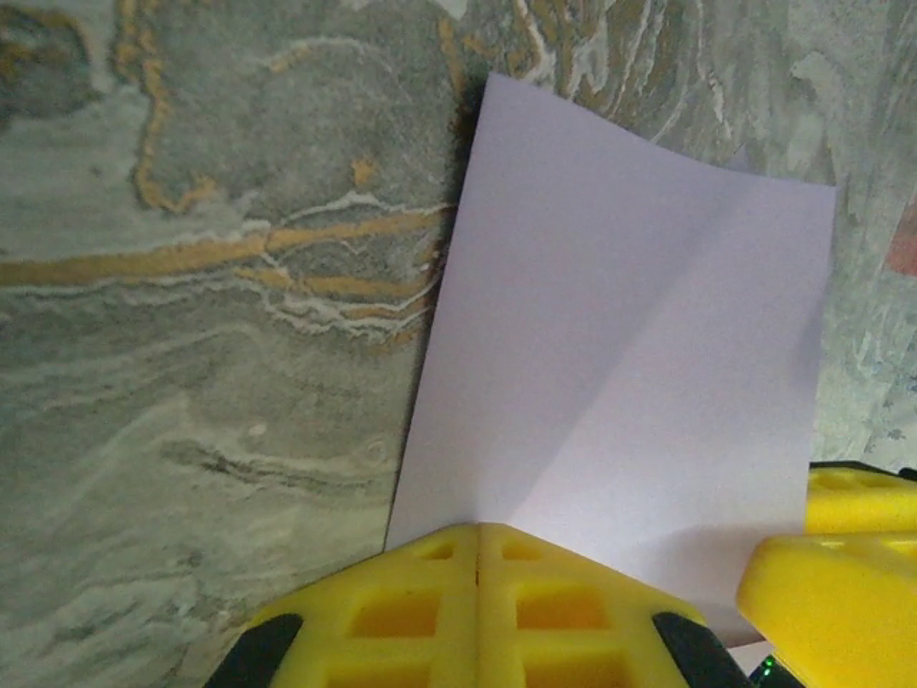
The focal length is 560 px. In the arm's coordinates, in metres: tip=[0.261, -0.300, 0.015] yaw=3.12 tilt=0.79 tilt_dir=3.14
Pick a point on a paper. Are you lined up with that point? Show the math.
Paper: pixel (616, 407)
Where the gripper would land if lowered vertically: (465, 550)
Error right in the picture ~ 0.032 m
Error up in the picture ~ 0.018 m
Picture right, in the arm's axes = (cos(yaw), sin(yaw)) = (cos(3.12), sin(3.12)) = (-1.000, 0.022)
Picture up, in the arm's axes = (-sin(yaw), cos(yaw)) = (-0.022, -1.000)
Move = error right * picture right + error up * picture up = 0.032 * (-1.000, 0.022) + 0.018 * (-0.022, -1.000) = (-0.032, -0.017) m
Goal = tip + move = (0.261, -0.300) + (-0.032, -0.017) = (0.229, -0.317) m
Length of the move = sqrt((-0.032)**2 + (-0.017)**2) = 0.036 m
Lined up (within 0.02 m)? 0.036 >= 0.02, so no
